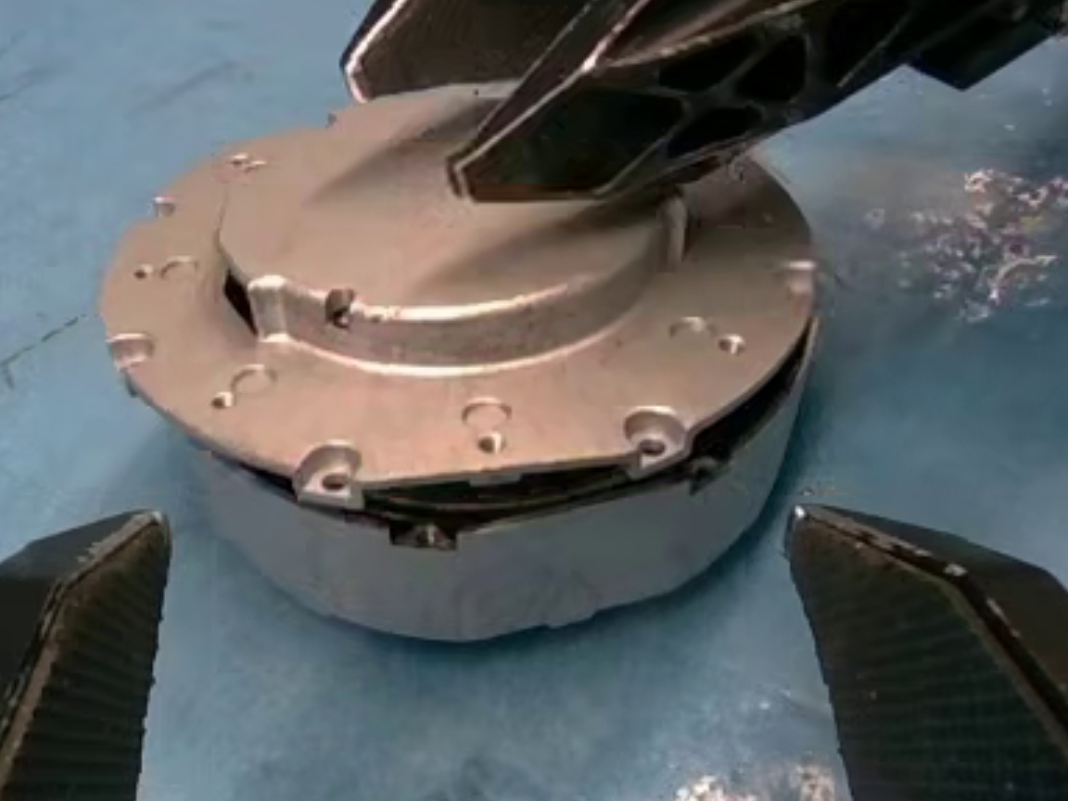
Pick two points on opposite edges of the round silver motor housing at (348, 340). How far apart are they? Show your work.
Physical size ≈ 9.6 cm
Opposite edges: (106, 278), (782, 451)
Size in the image = √((782 - 106)² + (451 - 278)²) = 698 px
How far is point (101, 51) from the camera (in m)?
0.28
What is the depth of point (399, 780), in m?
0.14
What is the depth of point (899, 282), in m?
0.19
